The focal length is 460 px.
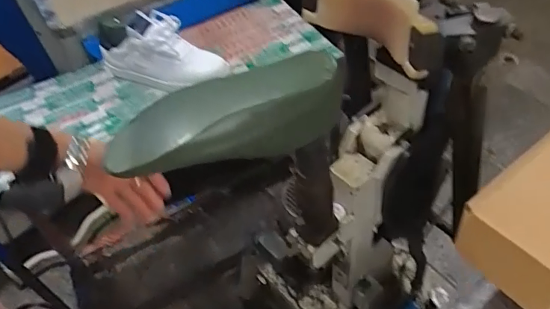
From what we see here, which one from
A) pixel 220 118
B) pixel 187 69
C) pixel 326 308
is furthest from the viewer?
pixel 326 308

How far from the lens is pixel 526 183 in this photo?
1.758 feet

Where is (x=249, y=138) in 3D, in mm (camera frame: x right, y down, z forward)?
(-29, -19, 542)

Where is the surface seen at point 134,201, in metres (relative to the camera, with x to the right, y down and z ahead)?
(-0.207, 0.069, 0.680)

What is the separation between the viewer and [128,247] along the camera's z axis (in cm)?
156.5

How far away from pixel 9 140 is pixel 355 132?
49.5cm

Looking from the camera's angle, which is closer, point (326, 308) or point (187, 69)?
point (187, 69)

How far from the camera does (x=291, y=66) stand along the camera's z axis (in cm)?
53.4

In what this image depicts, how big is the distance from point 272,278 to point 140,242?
0.564 meters

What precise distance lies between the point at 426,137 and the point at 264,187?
3.099 feet

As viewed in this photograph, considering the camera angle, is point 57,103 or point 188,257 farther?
point 188,257

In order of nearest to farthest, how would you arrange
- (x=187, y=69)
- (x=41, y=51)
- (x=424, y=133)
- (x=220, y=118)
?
(x=220, y=118) < (x=424, y=133) < (x=187, y=69) < (x=41, y=51)

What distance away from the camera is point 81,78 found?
3.502 feet

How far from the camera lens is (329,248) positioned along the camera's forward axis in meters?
0.807

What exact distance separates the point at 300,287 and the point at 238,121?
751 mm

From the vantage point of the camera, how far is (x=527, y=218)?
1.791 feet

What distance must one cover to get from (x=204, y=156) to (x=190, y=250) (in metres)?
1.120

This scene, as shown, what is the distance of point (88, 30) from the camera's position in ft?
3.538

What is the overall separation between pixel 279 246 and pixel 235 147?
61.2cm

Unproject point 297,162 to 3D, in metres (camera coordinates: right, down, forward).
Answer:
(0.032, 0.011, 0.659)

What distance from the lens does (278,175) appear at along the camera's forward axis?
1.576 meters

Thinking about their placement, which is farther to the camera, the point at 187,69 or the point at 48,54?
the point at 48,54

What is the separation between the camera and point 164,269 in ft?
5.105
